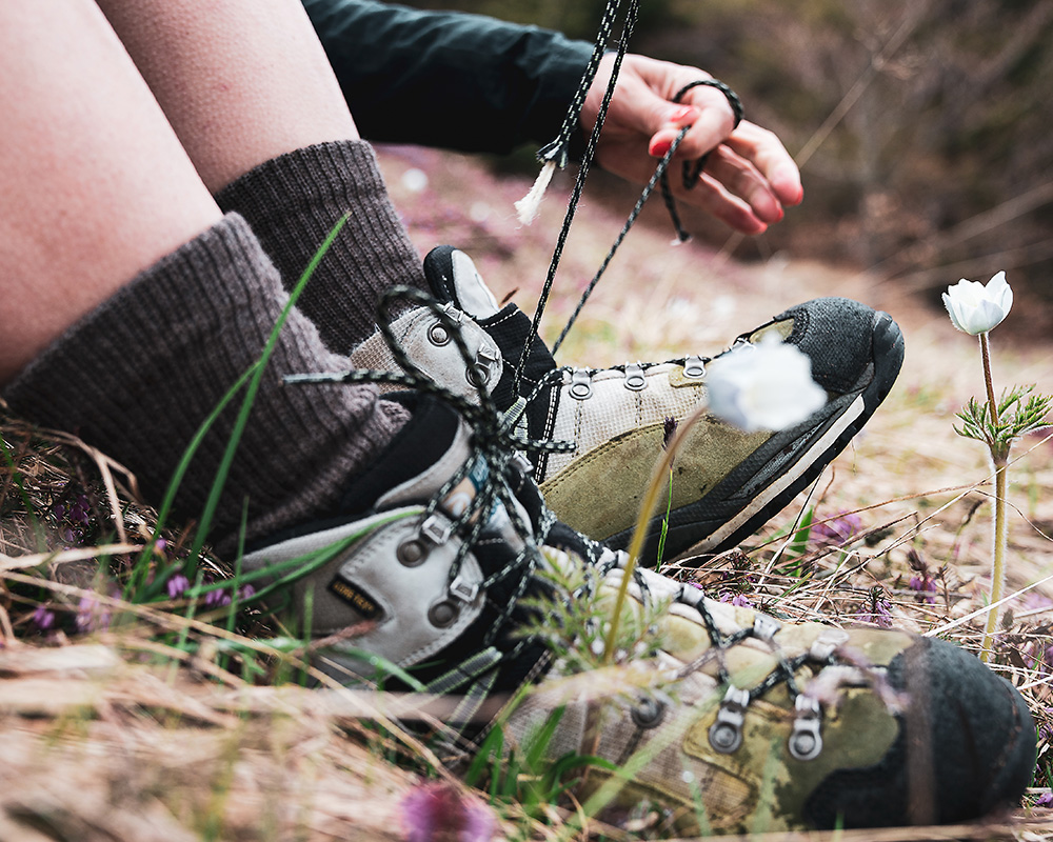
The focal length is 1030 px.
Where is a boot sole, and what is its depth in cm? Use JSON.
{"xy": [777, 493], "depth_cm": 46.9}
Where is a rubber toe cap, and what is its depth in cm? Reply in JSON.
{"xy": [938, 747], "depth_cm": 32.5}
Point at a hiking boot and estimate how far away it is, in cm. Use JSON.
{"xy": [660, 699], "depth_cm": 33.1}
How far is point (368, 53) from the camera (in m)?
0.616
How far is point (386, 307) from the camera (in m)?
0.454
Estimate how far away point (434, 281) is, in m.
0.461
